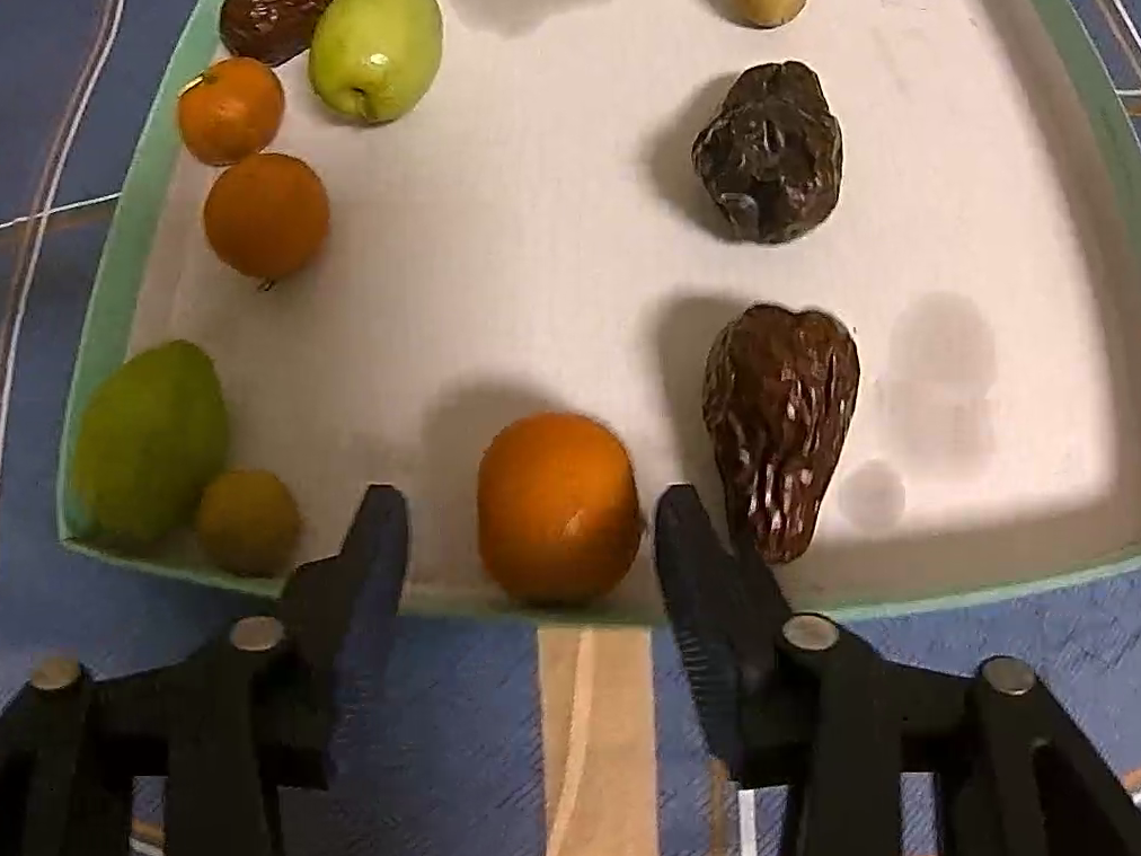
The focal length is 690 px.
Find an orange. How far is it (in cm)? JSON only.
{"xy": [556, 509], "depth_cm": 10.8}
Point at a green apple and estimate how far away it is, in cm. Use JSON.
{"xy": [376, 47], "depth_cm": 18.0}
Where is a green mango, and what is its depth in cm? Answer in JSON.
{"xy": [147, 441], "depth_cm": 14.8}
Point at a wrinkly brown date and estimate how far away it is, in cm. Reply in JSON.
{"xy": [778, 425], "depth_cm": 12.8}
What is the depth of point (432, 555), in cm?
15.7
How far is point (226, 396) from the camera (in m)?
0.182
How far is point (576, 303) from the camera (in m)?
0.173
